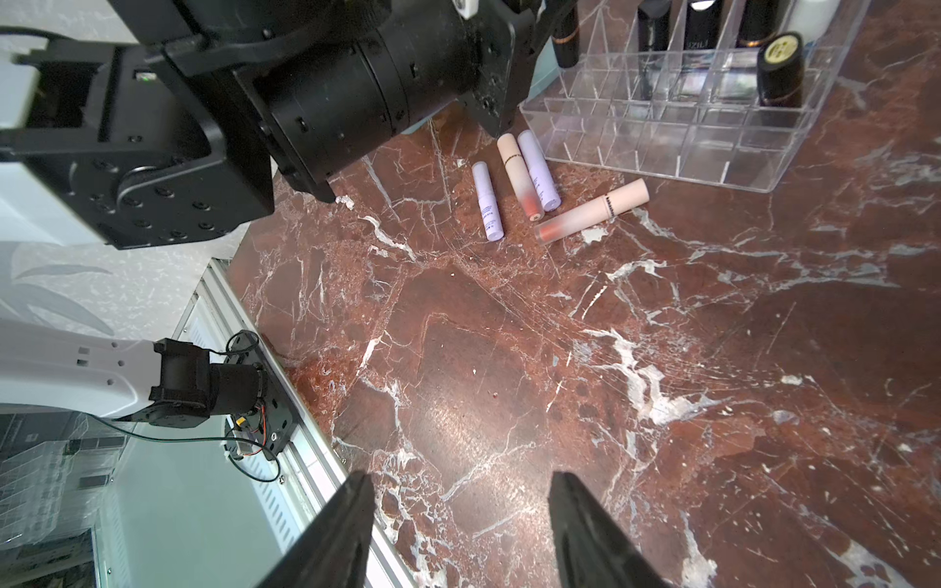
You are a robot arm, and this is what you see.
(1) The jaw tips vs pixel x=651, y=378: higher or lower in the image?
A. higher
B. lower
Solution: B. lower
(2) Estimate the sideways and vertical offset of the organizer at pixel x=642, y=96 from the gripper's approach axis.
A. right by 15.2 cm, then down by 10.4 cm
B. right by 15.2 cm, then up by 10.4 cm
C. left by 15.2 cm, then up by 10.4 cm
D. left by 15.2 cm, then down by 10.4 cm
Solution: B. right by 15.2 cm, then up by 10.4 cm
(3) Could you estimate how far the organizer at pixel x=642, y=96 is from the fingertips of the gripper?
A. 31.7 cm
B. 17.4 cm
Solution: A. 31.7 cm
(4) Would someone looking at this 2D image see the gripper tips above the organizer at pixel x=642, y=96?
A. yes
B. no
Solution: B. no
